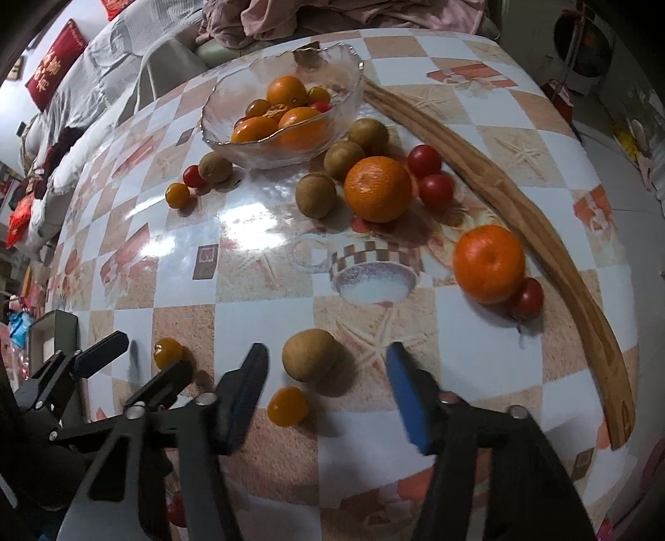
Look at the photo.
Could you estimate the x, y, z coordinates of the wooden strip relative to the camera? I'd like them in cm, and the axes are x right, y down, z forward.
(9.4, -7.1, 12.8)
